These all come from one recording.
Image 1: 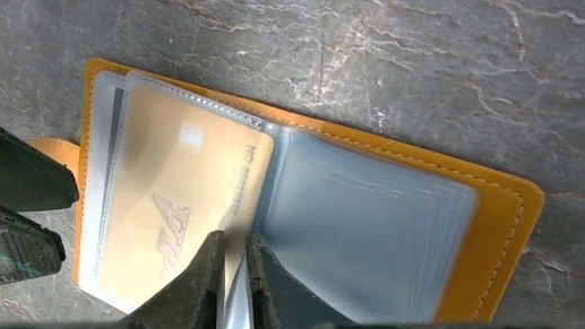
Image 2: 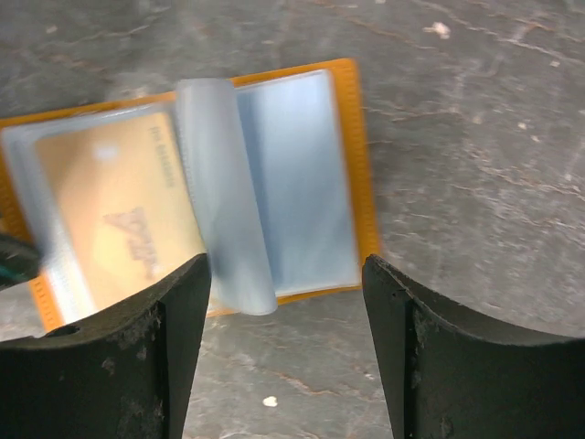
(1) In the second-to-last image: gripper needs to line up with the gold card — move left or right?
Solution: Left
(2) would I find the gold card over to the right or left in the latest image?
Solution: Left
